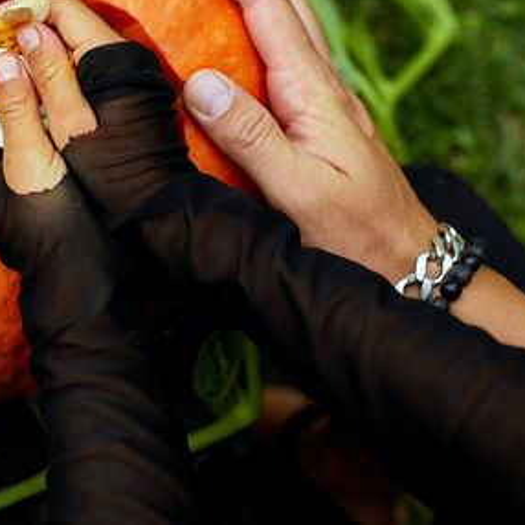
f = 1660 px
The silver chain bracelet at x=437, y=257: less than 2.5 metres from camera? Yes
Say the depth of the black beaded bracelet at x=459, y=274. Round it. 0.97 metres
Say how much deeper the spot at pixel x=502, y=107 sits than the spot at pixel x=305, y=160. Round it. 0.55 metres
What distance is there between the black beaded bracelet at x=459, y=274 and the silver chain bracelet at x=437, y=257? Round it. 0.02 metres
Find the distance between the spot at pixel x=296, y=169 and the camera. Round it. 0.96 metres
